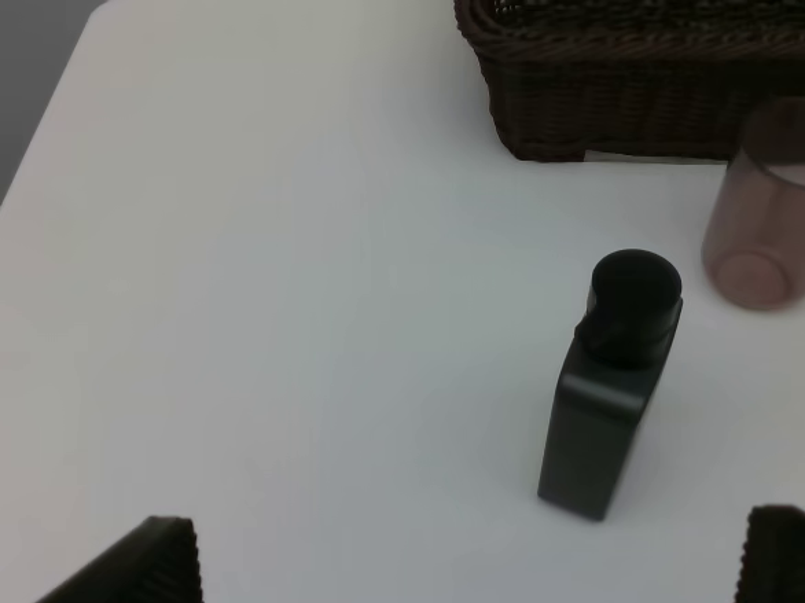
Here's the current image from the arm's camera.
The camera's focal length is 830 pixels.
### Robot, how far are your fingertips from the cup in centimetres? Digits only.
30.8

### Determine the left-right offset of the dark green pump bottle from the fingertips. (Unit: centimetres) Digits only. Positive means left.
-5.6

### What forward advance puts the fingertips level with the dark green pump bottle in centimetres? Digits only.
16.4

